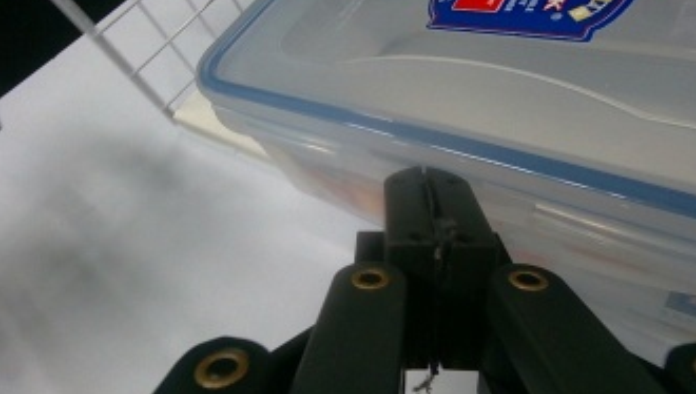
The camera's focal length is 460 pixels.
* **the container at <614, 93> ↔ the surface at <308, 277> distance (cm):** 13.4
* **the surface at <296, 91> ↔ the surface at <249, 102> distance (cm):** 1.5
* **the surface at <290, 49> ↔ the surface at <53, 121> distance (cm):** 27.1
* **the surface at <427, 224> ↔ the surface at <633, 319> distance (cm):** 8.2
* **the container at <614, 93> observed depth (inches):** 3.6
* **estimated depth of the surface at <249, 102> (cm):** 14.0
